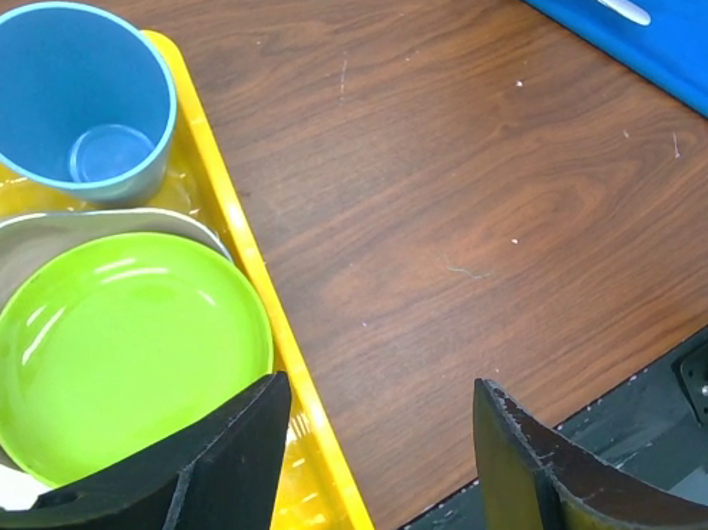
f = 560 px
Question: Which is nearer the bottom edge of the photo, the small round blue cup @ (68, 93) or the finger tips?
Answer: The finger tips are nearer the bottom of the photo than the small round blue cup @ (68, 93).

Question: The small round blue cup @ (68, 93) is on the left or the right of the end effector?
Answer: The small round blue cup @ (68, 93)? left.

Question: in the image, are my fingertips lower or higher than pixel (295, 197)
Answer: The fingertips are lower in the image.

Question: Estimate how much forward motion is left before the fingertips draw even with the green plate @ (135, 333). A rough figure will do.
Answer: Looks like 12 centimeters.

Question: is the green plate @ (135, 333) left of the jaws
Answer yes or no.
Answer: Yes.

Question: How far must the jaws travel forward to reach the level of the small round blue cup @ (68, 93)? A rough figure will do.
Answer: The small round blue cup @ (68, 93): 22 centimeters.

